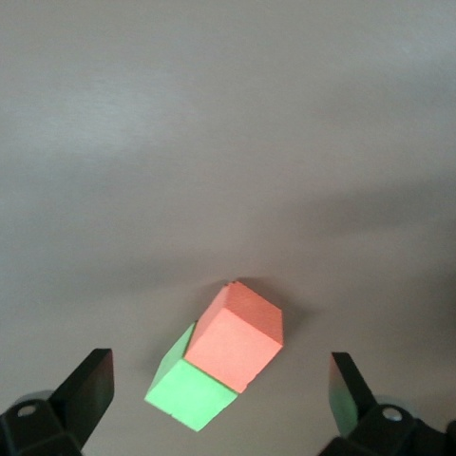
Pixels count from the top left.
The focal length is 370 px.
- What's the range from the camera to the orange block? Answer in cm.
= 30.0
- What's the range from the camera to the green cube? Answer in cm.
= 32.2
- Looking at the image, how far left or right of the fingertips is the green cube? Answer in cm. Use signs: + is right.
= -4.1
